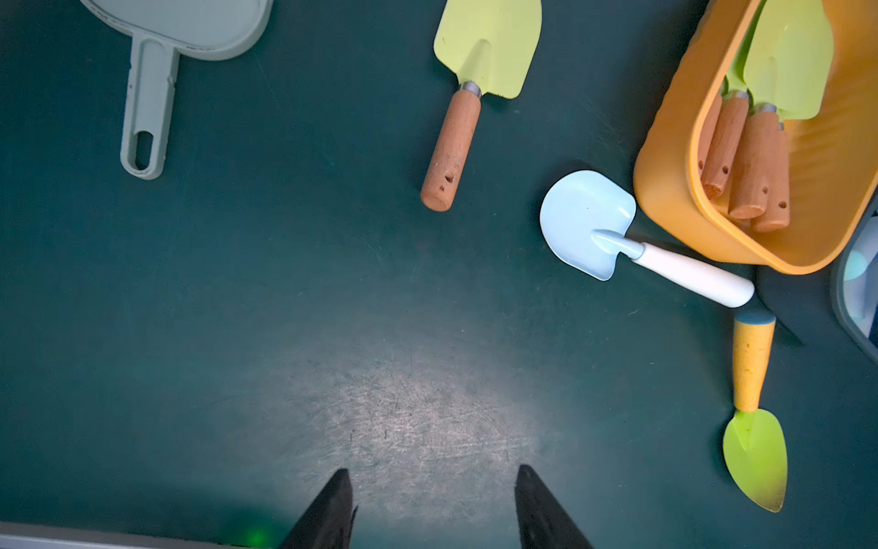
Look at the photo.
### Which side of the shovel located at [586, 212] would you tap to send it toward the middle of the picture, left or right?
right

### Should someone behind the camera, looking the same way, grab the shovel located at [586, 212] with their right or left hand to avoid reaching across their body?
right

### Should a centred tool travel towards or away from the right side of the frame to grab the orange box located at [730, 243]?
towards

